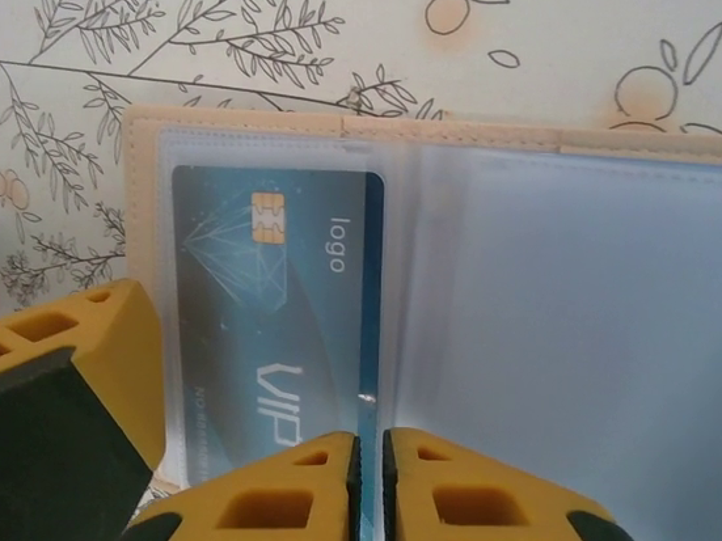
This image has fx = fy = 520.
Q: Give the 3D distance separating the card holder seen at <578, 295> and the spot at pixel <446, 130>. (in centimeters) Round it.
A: 4 cm
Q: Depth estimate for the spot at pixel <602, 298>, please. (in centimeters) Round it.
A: 9 cm
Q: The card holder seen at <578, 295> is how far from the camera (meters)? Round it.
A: 0.10 m
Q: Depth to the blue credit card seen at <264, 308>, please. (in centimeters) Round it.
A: 12 cm
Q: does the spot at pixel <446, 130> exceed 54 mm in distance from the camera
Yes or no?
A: yes
